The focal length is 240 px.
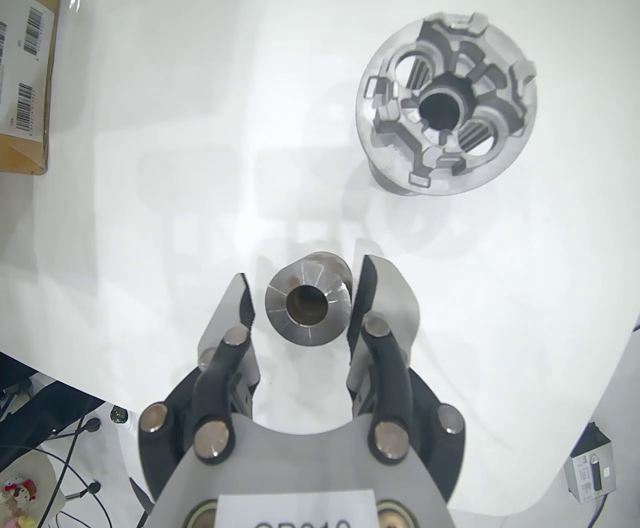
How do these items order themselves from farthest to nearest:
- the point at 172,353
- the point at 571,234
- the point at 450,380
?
the point at 172,353 > the point at 450,380 > the point at 571,234

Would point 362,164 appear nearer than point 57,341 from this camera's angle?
Yes

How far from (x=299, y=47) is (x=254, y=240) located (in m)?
0.117

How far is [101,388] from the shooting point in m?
0.213

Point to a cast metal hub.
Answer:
(446, 105)

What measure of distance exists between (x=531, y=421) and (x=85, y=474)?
5.726 ft

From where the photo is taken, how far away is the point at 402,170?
81 millimetres

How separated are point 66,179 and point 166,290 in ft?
0.406

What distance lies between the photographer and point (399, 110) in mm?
74

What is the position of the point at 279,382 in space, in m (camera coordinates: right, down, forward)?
(-0.025, 0.086, 0.173)

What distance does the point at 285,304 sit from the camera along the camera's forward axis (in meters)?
0.105

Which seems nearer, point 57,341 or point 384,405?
point 384,405

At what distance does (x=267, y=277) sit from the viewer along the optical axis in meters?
0.161

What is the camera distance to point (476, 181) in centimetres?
7.8

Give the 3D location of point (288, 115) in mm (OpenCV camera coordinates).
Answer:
(-15, -86, 140)

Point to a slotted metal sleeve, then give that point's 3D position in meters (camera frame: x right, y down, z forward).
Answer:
(279, 309), at (-0.015, 0.021, 0.105)

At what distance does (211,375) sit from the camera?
74 millimetres

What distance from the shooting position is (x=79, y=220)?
18.5 centimetres

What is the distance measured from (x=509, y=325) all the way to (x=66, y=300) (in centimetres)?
33.7
